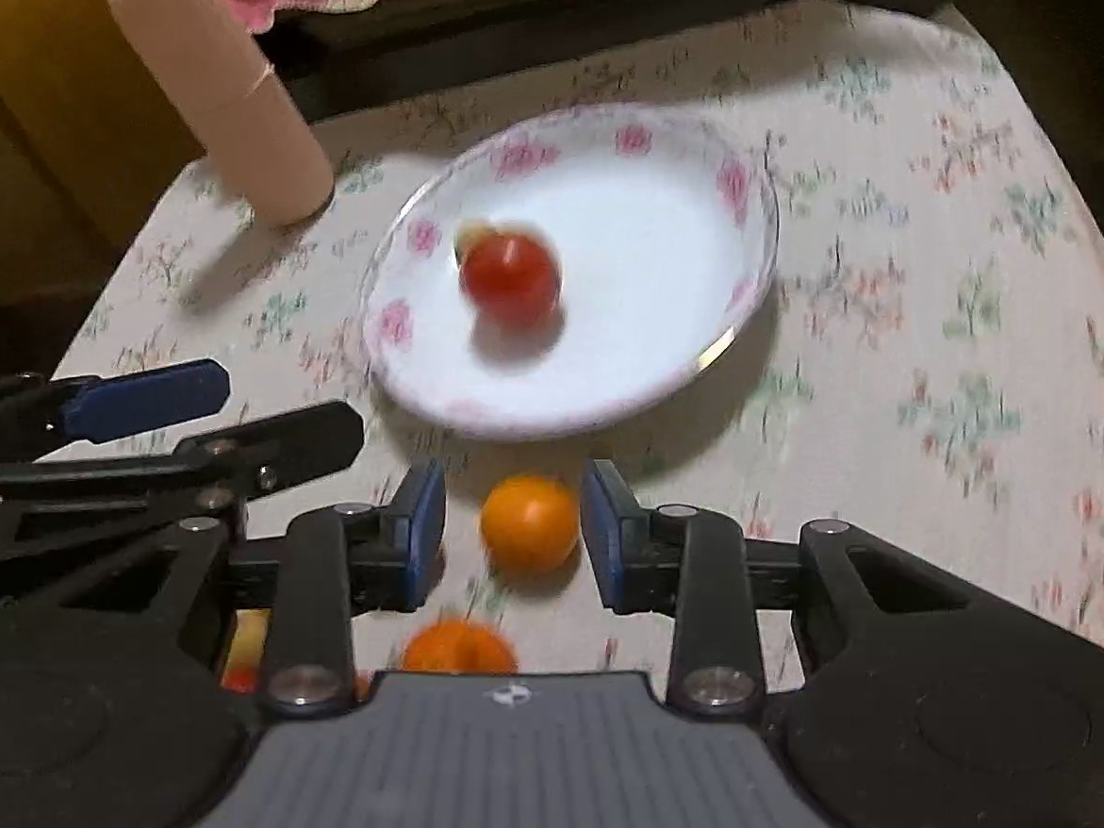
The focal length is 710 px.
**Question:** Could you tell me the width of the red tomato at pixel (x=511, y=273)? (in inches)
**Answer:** 1.7 inches

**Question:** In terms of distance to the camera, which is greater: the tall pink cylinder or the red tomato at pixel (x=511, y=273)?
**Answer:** The tall pink cylinder

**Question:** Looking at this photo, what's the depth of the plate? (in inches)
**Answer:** 12.5 inches

